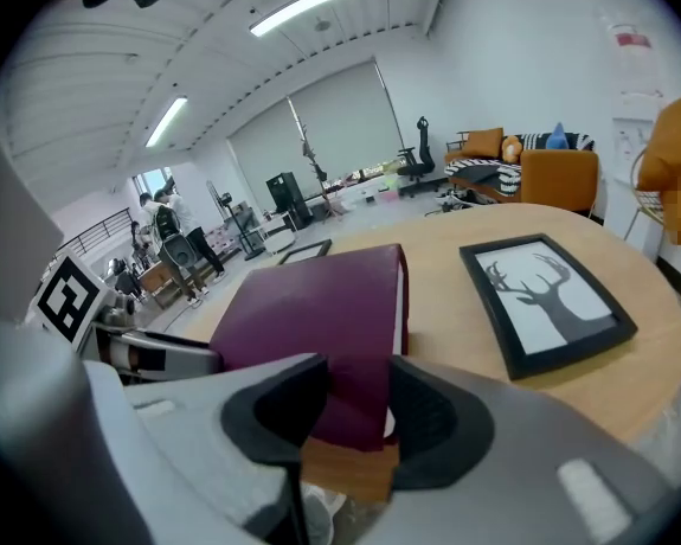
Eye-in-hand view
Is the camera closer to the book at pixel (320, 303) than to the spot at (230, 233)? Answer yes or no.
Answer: yes
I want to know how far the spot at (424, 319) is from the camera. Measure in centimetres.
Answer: 18.3
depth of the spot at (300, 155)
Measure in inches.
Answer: 129.4
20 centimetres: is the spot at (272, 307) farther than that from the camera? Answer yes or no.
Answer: no
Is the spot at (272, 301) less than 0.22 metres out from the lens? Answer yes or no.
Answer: yes
